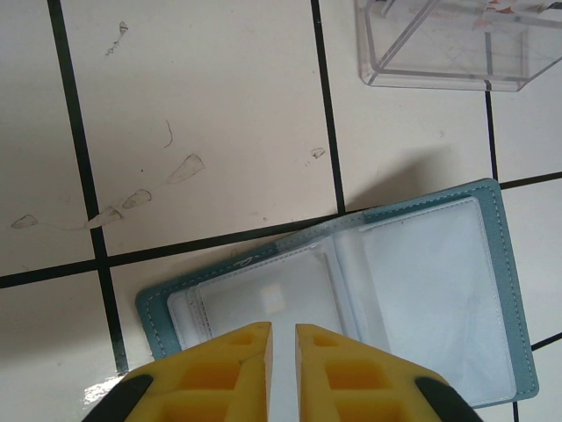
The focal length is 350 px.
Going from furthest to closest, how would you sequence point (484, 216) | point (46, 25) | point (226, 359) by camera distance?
1. point (484, 216)
2. point (46, 25)
3. point (226, 359)

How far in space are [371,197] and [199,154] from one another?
8.1 centimetres

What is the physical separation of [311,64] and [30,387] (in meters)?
0.162

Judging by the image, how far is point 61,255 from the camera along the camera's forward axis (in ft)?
0.392

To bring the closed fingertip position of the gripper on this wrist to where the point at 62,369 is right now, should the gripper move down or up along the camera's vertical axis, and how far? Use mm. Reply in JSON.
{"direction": "down", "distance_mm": 21}

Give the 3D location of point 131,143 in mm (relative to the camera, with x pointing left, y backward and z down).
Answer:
(54, -126, -25)

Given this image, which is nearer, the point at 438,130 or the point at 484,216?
the point at 484,216

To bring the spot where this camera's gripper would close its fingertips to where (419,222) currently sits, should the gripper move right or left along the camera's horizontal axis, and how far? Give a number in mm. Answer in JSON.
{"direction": "right", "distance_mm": 60}

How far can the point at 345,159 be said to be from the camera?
0.519 feet

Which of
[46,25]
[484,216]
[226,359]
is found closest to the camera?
[226,359]

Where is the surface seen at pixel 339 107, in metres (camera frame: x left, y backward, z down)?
(-0.027, -0.156, -0.047)

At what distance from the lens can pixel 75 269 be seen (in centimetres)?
12.1

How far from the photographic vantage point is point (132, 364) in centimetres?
12.9

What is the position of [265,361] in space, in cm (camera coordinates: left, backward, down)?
(0.3, -7.2, 3.1)

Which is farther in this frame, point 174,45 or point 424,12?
point 424,12

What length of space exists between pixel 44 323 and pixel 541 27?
28.6 centimetres

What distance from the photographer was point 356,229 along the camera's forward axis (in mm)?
145

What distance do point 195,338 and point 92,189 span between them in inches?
2.65

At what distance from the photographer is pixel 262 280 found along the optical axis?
13.8cm

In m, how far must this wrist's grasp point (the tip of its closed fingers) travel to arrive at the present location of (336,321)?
0.060

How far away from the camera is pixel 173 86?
0.430 feet

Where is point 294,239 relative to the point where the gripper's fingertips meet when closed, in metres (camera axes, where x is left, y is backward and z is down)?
(-0.005, -0.055, -0.023)

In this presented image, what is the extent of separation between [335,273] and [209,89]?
0.297 ft

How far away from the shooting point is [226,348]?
0.244ft

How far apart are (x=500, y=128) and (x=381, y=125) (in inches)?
3.14

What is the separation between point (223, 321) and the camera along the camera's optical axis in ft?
0.446

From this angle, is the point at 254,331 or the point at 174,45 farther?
the point at 174,45
